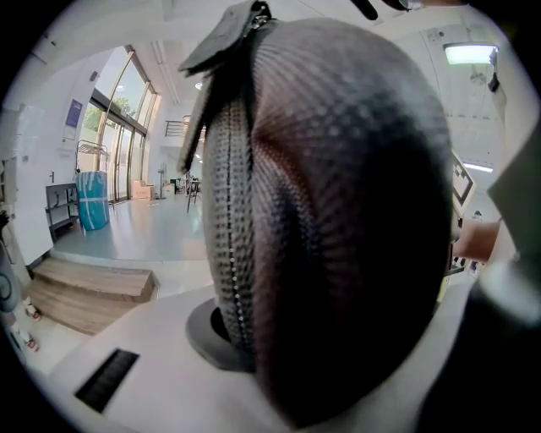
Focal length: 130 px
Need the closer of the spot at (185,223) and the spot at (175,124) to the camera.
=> The spot at (185,223).
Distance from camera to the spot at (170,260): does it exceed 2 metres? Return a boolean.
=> False
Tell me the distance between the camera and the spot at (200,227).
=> About 2.00 metres.
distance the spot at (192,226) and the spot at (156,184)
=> About 3.70 metres.
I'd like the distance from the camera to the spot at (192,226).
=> About 1.98 metres.
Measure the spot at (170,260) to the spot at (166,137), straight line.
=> About 5.78 metres.
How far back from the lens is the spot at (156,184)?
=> About 3.76 metres.
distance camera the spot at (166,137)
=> About 3.90 metres.
